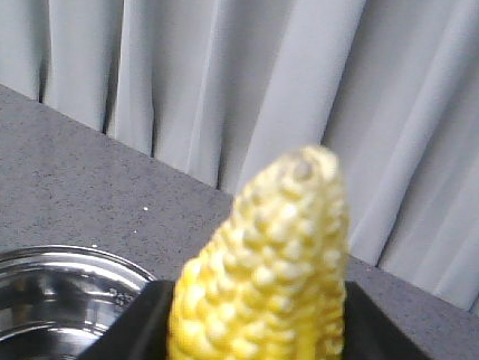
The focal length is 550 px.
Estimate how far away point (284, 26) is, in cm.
64.9
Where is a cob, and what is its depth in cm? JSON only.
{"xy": [256, 323], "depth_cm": 9.3}
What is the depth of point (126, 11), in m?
0.696
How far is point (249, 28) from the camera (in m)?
0.664
